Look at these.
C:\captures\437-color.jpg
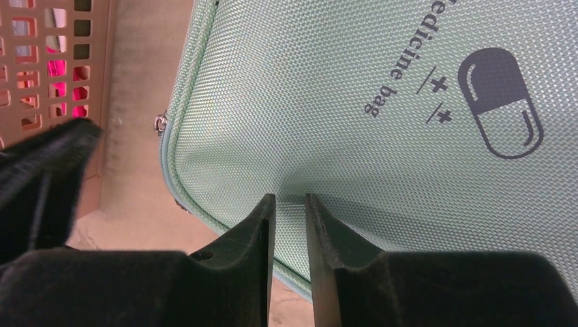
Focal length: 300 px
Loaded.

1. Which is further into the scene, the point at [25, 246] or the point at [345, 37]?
Looks like the point at [25, 246].
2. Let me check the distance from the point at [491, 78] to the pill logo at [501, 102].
Roughly 0.9 cm in a straight line.
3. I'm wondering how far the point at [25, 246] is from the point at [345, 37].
Roughly 20.2 cm in a straight line.
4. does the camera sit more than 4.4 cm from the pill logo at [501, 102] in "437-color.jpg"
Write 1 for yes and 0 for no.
1
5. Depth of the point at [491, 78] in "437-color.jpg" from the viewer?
Roughly 9.7 cm.
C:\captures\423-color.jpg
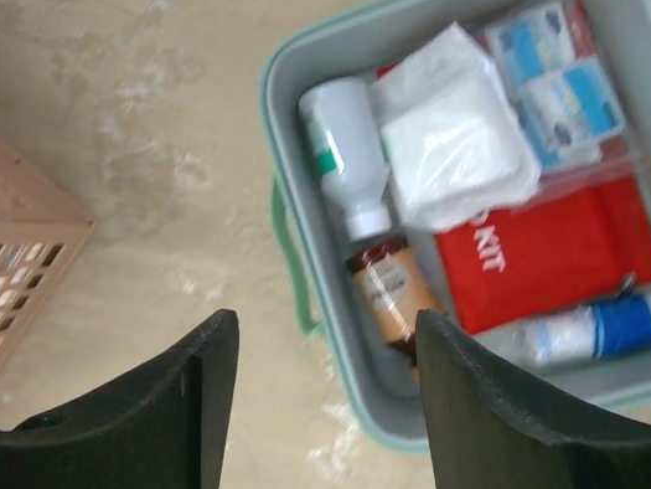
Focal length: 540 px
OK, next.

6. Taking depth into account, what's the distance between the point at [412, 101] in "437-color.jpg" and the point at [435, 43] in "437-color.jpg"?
~2.0 cm
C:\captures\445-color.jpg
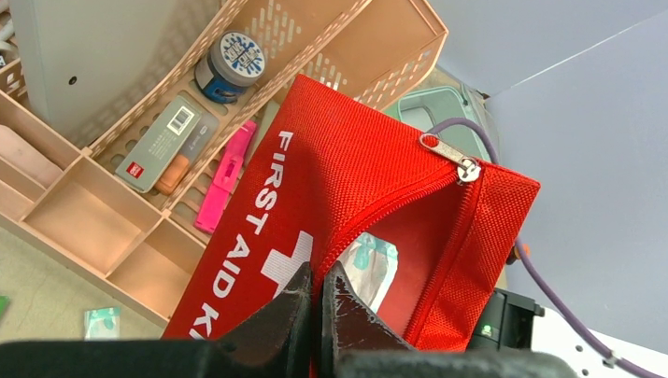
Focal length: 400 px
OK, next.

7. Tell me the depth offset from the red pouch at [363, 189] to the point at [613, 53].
The point at [613, 53] is 73.5 cm farther back.
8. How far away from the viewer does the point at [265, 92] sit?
Close to 43.3 cm.
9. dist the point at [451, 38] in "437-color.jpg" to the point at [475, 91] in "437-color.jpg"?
Straight line: 2.0 cm.
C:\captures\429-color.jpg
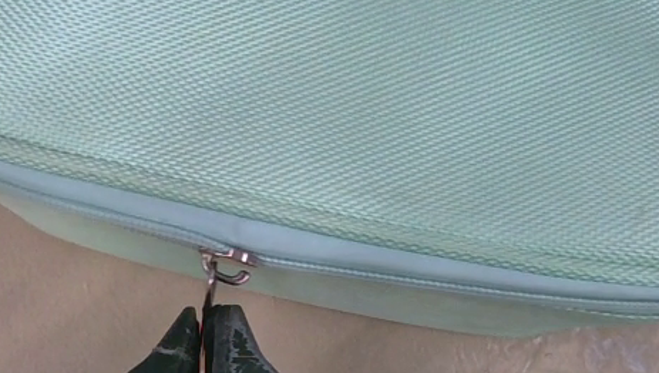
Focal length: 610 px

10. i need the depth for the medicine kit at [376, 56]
Its depth is about 14.8 cm.
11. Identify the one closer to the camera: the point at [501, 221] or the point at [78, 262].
Looks like the point at [501, 221].
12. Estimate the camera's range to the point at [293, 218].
About 13.1 cm.
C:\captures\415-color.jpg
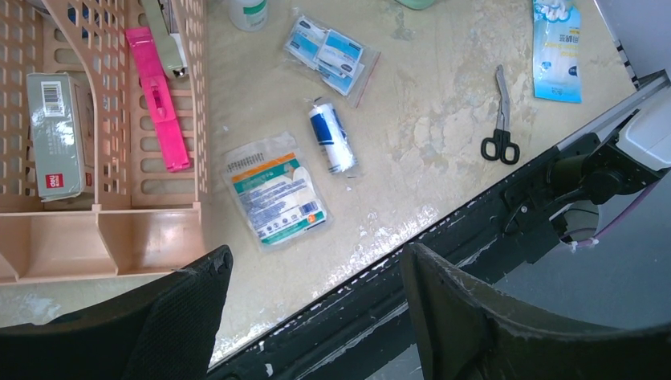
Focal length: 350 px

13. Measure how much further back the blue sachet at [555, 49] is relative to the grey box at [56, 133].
It's 20.7 cm deeper.
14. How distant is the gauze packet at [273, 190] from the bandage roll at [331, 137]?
Around 9.2 cm.
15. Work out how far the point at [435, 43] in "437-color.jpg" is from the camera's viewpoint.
That's 9.9 cm.
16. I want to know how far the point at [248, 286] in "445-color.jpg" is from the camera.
I'd estimate 16.5 cm.
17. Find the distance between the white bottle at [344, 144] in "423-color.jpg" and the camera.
Approximately 34.1 cm.
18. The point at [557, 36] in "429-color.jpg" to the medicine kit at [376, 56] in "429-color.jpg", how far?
Looks like 4.5 cm.
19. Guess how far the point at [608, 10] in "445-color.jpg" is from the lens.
Its depth is about 82.5 cm.
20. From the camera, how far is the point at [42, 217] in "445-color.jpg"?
It's roughly 35.1 cm from the lens.
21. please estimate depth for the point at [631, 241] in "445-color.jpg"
I'd say 75.1 cm.
